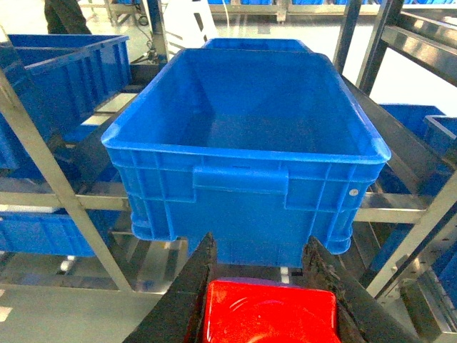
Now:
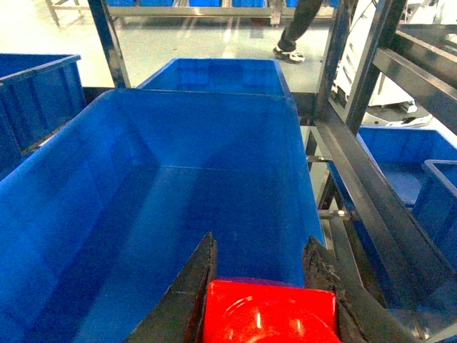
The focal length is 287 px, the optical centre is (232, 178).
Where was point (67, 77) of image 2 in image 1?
[120, 54]
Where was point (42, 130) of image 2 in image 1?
[104, 95]
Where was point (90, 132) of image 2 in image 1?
[176, 76]
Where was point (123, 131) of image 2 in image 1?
[190, 83]
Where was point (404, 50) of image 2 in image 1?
[408, 25]
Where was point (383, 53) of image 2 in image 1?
[391, 29]
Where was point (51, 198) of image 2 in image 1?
[161, 114]
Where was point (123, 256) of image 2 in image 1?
hidden
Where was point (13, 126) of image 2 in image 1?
[88, 88]
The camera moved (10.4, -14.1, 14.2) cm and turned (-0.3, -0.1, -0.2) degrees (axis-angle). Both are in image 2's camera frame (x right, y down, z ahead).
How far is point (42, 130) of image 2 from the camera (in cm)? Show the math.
Same point in image 1: (104, 95)
Lens distortion: small
Corrected for the turn = (104, 95) rotated by (0.3, 0.1, 0.2) degrees = (105, 93)
Shift in x = 105 − 42 = 63 px
Pixels from centre = 105 − 232 = -127 px
Depth = (focal length × move right − pixels from centre × move ahead) ÷ shift = (287 × 10.4 − (-127) × 14.2) ÷ 63 = (2984.8 − (-1803.4)) ÷ 63 = 4788.2 ÷ 63 = 76.0 cm
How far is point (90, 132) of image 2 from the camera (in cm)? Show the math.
Same point in image 1: (176, 76)
Lens distortion: small
Corrected for the turn = (176, 76) rotated by (0.3, 0.1, 0.2) degrees = (177, 74)
Shift in x = 177 − 90 = 87 px
Pixels from centre = 177 − 232 = -55 px
Depth = (focal length × move right − pixels from centre × move ahead) ÷ shift = (287 × 10.4 − (-55) × 14.2) ÷ 87 = (2984.8 − (-781)) ÷ 87 = 3765.8 ÷ 87 = 43.3 cm
